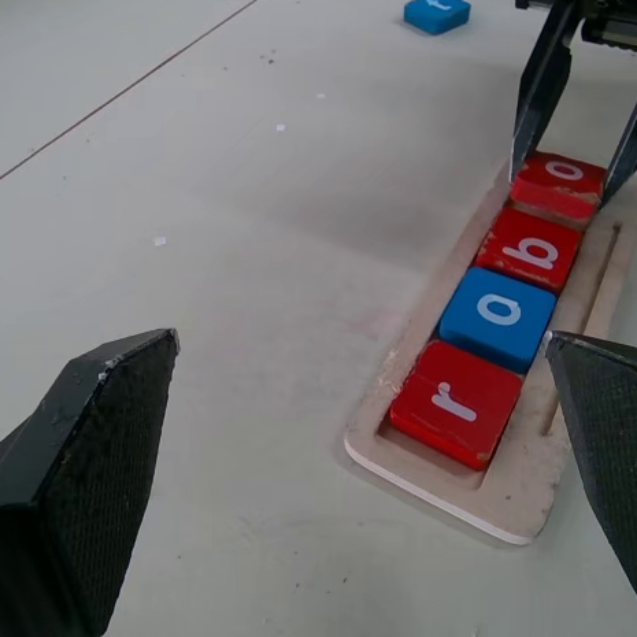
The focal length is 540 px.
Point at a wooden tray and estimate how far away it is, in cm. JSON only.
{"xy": [506, 499], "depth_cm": 15.0}
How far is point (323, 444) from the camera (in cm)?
16.7
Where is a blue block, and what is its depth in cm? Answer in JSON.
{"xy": [496, 315], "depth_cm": 18.2}
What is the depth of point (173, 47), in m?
0.35
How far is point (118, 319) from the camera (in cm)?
20.2
